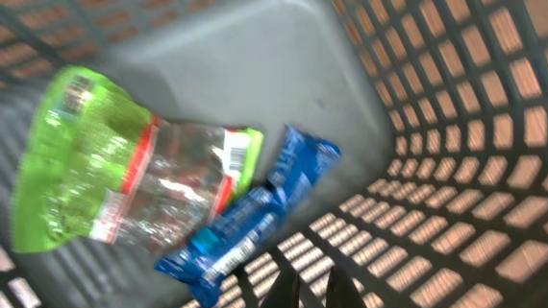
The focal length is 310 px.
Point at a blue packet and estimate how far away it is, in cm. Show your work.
Pixel: (225, 243)
Opposite edges: (187, 282), (312, 137)
Apparent size = sqrt((312 - 187)^2 + (282 - 137)^2) = 191 px
True size ≈ 17.2 cm
Distance from the camera = focal length * true size / apparent size = 310 * 17.2 / 191 = 27.9 cm
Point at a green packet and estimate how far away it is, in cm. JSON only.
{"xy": [131, 176], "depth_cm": 23.1}
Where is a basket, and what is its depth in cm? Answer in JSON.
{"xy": [456, 89], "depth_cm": 25.2}
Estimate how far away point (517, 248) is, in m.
0.154
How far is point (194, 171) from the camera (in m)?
0.258
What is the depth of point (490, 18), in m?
0.204
